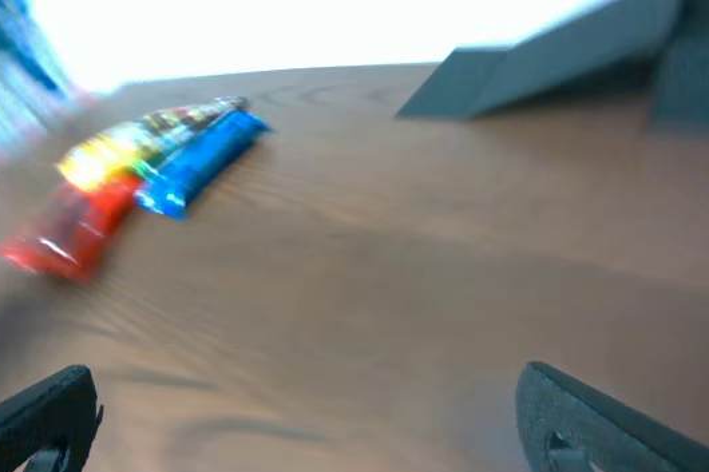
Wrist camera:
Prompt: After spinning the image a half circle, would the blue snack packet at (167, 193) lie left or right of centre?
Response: right

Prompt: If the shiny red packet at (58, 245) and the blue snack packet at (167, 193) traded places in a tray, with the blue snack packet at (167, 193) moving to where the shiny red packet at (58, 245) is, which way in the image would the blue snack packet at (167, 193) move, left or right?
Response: left

